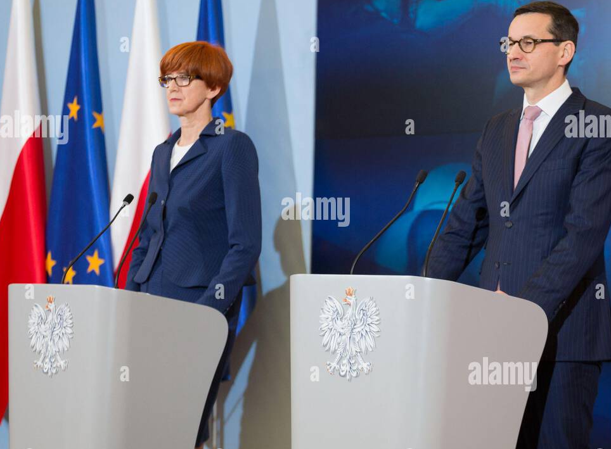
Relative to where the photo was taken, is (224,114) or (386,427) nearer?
(386,427)

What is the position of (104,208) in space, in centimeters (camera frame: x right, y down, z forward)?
(-90, -7, 401)

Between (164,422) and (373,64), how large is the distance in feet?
6.02

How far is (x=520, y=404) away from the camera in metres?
2.21

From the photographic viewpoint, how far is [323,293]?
214cm

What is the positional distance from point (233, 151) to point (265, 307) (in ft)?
3.15

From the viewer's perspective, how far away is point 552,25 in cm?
271

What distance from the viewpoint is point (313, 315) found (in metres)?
2.16

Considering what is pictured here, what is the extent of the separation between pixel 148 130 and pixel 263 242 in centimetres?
72

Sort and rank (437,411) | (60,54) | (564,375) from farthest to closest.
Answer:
(60,54) → (564,375) → (437,411)

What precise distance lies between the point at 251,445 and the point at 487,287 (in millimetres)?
1657

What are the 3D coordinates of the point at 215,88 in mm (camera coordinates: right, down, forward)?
(-337, -509, 3322)

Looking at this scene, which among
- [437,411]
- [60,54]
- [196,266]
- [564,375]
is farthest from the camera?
[60,54]

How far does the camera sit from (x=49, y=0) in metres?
4.49

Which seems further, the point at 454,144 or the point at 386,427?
the point at 454,144

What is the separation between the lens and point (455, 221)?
285 centimetres

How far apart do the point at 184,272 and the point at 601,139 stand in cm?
143

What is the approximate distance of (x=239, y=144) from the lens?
125 inches

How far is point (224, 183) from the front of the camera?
3.12 m

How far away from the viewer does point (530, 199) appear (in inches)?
101

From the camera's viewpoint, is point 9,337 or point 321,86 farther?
point 321,86

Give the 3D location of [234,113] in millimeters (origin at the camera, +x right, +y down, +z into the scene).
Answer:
(-319, -500, 4009)

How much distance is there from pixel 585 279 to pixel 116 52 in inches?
104
